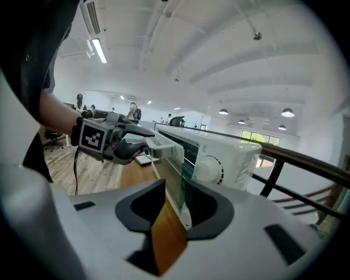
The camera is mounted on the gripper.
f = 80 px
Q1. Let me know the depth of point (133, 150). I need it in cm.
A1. 19 centimeters.

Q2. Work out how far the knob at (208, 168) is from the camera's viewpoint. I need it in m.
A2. 0.11 meters.

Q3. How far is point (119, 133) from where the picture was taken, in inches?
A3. 7 inches.

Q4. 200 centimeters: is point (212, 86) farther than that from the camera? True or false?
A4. True.

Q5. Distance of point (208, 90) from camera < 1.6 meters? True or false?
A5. False.

